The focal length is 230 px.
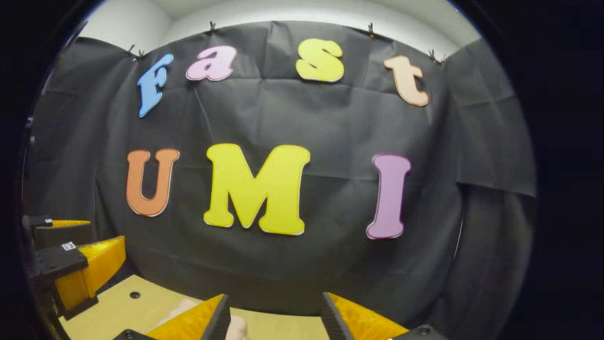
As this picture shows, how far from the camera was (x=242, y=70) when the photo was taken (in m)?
0.780

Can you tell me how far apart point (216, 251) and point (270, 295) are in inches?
10.81

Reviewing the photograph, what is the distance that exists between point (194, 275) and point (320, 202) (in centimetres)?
57.4

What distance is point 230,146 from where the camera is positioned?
74.2 cm

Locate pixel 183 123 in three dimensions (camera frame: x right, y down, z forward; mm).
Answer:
(-445, -230, 780)

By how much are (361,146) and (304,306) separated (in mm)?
682

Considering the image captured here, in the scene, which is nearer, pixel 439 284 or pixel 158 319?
pixel 158 319

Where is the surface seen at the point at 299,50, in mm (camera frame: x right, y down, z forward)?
(11, -546, 785)

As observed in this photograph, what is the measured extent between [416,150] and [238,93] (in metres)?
0.671

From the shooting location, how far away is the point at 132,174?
0.765 m

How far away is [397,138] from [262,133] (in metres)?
0.465

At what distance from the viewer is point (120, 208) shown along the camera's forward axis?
0.753 meters

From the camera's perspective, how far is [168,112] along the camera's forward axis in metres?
0.788

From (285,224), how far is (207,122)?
0.497 meters

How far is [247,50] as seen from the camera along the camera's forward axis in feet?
2.616

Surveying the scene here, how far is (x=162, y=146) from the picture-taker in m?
0.774

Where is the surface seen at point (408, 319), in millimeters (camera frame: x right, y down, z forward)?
(510, 683, 692)

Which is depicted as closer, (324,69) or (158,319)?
(158,319)

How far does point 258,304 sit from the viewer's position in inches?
27.00

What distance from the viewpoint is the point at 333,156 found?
736 millimetres
